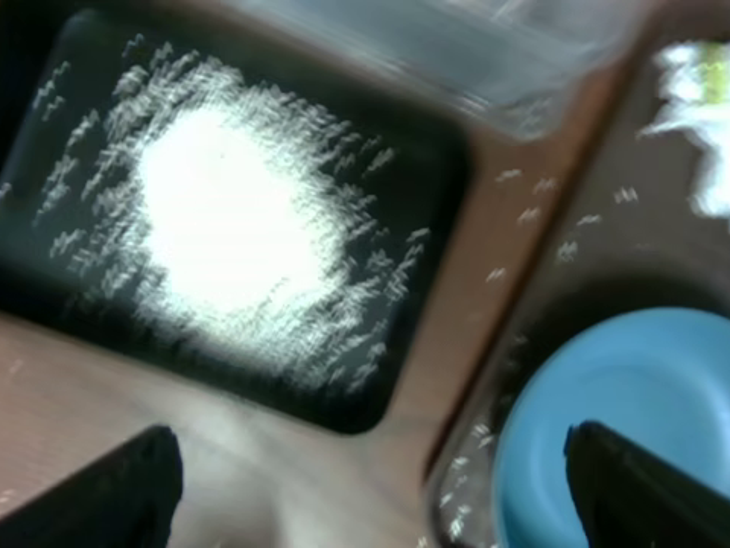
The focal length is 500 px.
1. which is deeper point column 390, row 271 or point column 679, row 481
Point column 390, row 271 is the farther one.
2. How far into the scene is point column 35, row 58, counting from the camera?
The camera is 28.6 centimeters from point column 35, row 58.
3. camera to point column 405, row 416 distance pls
Point column 405, row 416 sits about 31.5 centimeters away.
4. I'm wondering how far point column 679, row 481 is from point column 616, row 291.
It's about 28.4 centimeters.
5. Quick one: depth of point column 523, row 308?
Around 31.7 centimeters.
